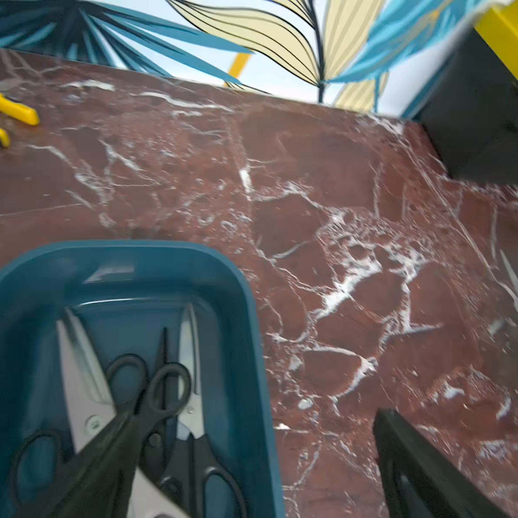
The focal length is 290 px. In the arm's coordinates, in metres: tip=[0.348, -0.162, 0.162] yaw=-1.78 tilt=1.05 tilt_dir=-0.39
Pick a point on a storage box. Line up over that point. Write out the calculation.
Storage box: pixel (112, 251)
Going straight down, the gripper lands at: (202, 436)
Gap right in the image: about -0.078 m
Gap up in the image: about 0.102 m
Image right, in the arm's axes = (cos(yaw), sin(yaw)) = (cos(-1.78), sin(-1.78)) = (-0.208, -0.978)
Image up, in the arm's axes = (-sin(yaw), cos(yaw)) = (0.978, -0.208)
Move = gap right * image right + gap up * image up = -0.078 * (-0.208, -0.978) + 0.102 * (0.978, -0.208) = (0.116, 0.055) m
Goal = tip + move = (0.348, -0.162) + (0.116, 0.055) = (0.464, -0.107) m
Distance to move = sqrt(0.116^2 + 0.055^2) = 0.128 m
Lined up to begin with (within 0.02 m)? 0.128 >= 0.02, so no
